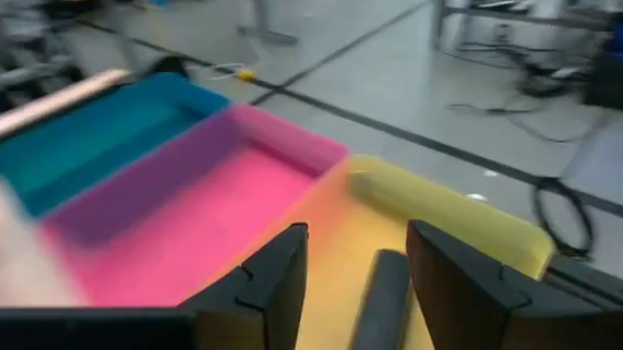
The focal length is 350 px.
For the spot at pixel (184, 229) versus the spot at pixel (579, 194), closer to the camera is the spot at pixel (184, 229).
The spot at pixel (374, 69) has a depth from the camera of 2.4 m.
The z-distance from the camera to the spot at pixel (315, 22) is 3.2 m.
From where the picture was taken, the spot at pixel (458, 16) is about 2.9 m away.
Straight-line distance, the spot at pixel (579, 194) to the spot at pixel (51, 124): 1.7 m.
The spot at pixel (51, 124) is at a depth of 0.5 m.
